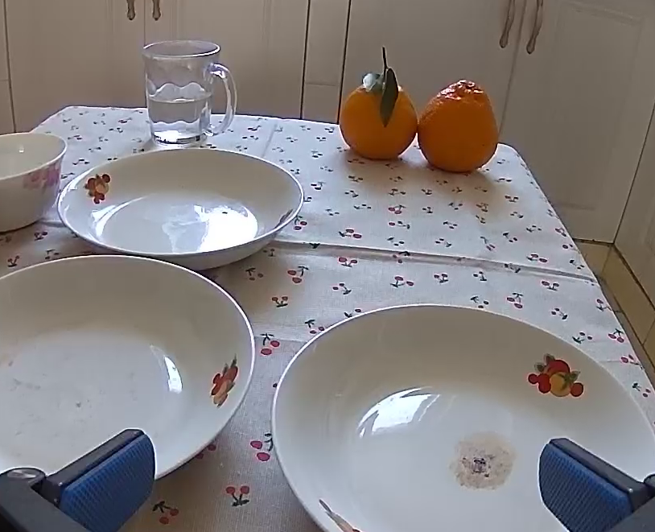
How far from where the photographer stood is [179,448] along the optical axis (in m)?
0.249

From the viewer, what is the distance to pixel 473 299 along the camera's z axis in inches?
15.78

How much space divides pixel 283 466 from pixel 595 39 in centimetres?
131.5

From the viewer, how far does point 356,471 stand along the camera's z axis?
26.8cm

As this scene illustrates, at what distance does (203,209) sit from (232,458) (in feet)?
0.814

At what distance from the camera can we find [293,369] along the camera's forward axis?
276mm

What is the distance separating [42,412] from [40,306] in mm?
78

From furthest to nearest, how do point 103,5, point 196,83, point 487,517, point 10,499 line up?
point 103,5 → point 196,83 → point 487,517 → point 10,499

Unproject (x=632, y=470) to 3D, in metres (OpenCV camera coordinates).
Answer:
(0.142, 0.094, 0.242)

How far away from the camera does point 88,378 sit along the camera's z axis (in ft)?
0.965

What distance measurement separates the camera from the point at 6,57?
50.61 inches

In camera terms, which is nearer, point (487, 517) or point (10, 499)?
point (10, 499)

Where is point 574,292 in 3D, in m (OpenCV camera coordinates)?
(0.183, 0.018, 0.421)

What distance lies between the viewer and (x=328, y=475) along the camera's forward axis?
25.6cm

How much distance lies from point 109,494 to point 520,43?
1.343 m

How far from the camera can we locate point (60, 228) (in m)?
0.439

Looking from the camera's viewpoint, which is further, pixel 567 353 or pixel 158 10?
pixel 158 10

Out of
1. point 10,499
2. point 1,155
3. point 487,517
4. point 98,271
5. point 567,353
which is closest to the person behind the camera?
point 10,499

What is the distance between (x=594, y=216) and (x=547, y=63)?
43.5 cm

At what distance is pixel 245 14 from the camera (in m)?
1.241

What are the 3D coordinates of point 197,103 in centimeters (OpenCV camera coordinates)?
(-13.0, -16.4, 57.8)

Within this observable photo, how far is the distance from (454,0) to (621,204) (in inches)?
26.81

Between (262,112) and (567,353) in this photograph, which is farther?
(262,112)
